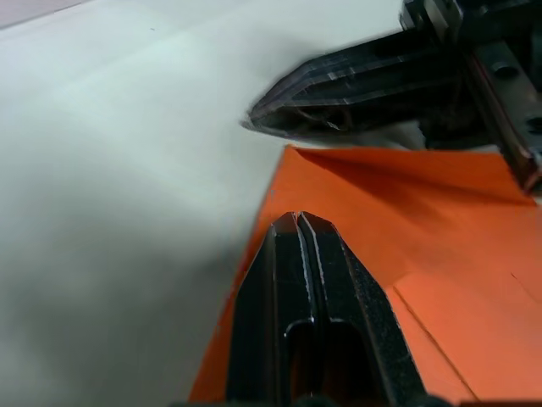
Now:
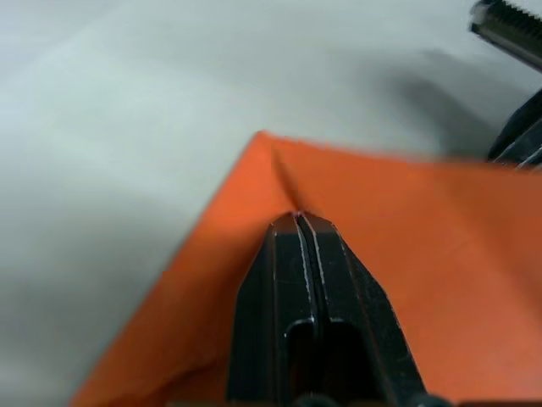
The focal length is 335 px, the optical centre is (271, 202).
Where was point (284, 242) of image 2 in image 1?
on the gripper
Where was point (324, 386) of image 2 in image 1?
on the gripper
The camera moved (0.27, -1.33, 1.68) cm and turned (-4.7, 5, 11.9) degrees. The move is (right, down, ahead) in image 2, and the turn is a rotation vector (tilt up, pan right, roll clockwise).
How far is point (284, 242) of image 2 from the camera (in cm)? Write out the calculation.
Same point in image 1: it moves with the camera, so can't triangulate
Depth ≈ 7.2 cm
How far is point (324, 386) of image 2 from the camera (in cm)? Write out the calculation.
Same point in image 1: it moves with the camera, so can't triangulate
Depth ≈ 5.9 cm
